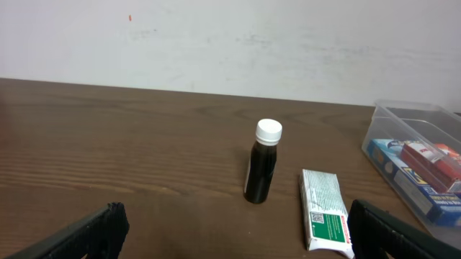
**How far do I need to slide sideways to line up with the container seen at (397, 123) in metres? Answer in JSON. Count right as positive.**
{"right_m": 0.250}

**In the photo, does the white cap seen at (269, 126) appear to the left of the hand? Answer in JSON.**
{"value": false}

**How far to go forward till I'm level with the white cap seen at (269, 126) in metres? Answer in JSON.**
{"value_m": 0.175}

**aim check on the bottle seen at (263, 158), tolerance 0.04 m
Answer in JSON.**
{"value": false}

